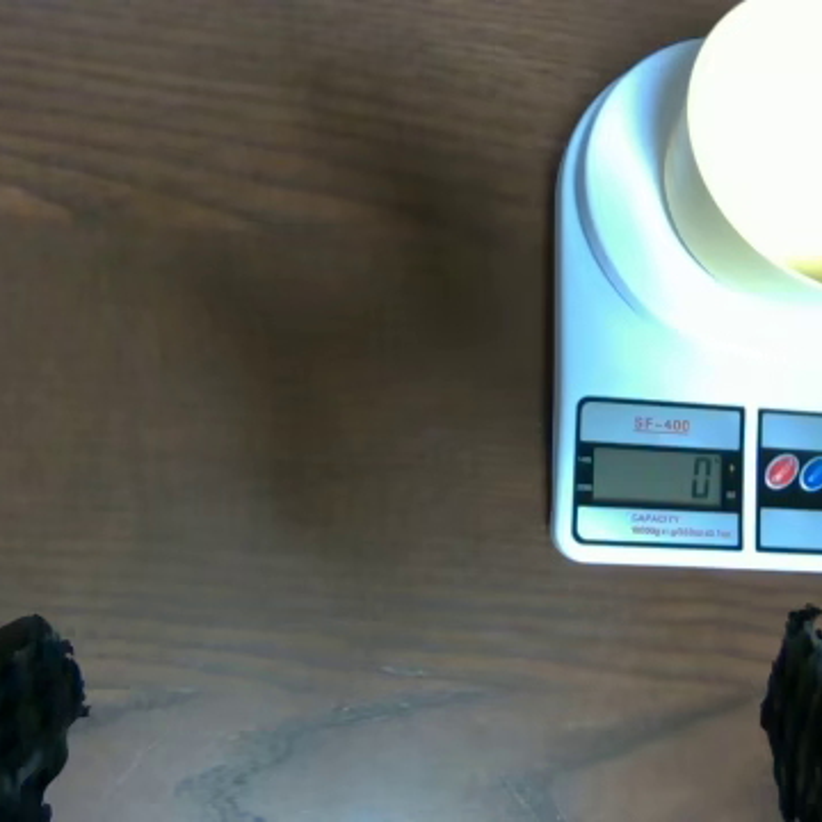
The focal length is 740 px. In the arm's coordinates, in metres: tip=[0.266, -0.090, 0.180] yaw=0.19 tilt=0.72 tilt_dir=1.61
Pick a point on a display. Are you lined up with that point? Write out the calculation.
Display: at (663, 478)
Where the gripper would land if lowered vertically: (360, 624)
Offset right in the image ≈ 0.112 m
Offset up in the image ≈ 0.055 m
Image right, in the arm's axes = (cos(yaw), sin(yaw)) = (cos(0.19), sin(0.19)) = (0.982, 0.189)
Image up, in the arm's axes = (-sin(yaw), cos(yaw)) = (-0.189, 0.982)
Move = offset right * image right + offset up * image up = 0.112 * (0.982, 0.189) + 0.055 * (-0.189, 0.982) = (0.100, 0.075) m
Target = tip + move = (0.266, -0.090) + (0.100, 0.075) = (0.366, -0.015) m
Length of the move = sqrt(0.100^2 + 0.075^2) = 0.125 m
Lined up (within 0.02 m)? 0.125 >= 0.02, so no
